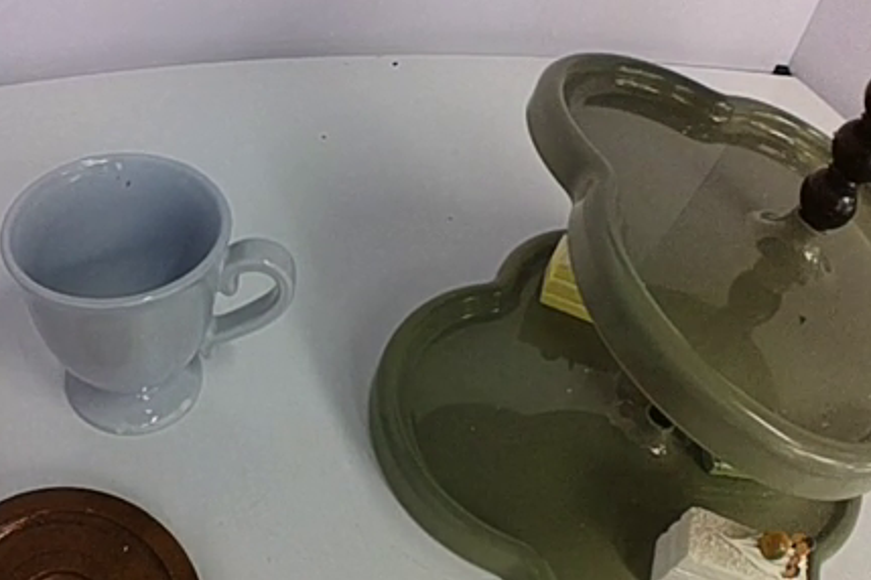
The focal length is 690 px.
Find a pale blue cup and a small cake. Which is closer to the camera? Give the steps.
Pale blue cup: pixel (120, 254), depth ≈ 28.9 cm
Small cake: pixel (717, 564), depth ≈ 24.3 cm
Comparison: 24.3 < 28.9
Closer to the camera: small cake
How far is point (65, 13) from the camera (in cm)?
47.0
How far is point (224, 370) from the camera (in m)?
0.323
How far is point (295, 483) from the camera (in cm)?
28.8
